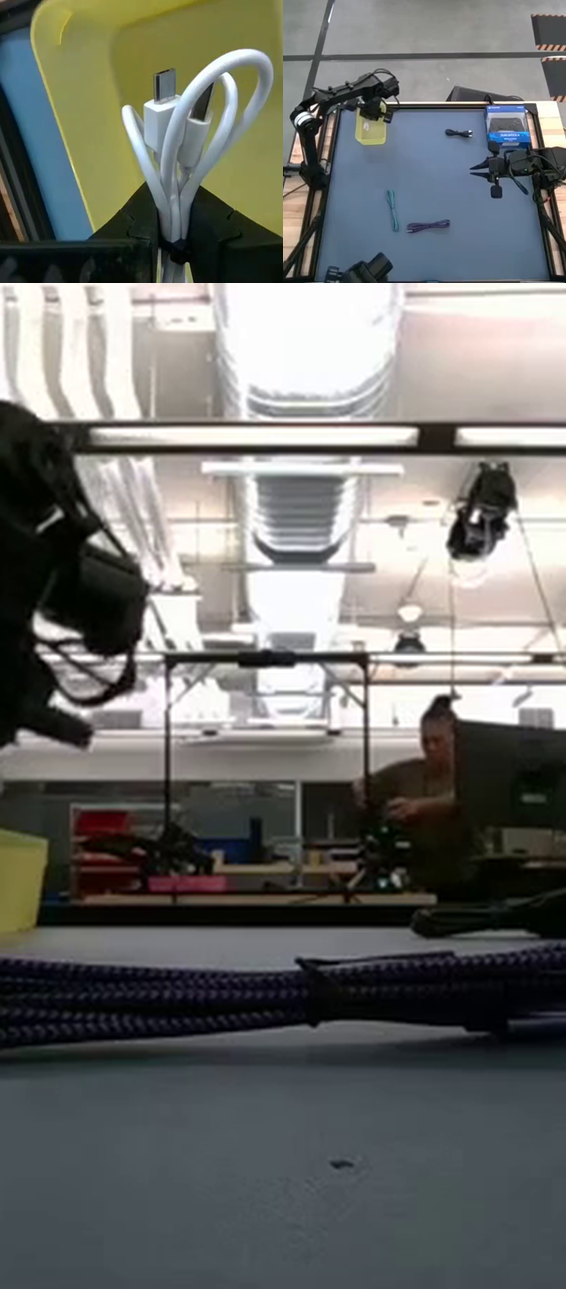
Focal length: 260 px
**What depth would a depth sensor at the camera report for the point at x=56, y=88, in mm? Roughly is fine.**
140

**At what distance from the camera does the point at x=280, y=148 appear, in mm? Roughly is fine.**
173

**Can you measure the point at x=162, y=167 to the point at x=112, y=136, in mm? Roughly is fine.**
116

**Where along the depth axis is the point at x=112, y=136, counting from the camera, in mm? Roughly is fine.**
194

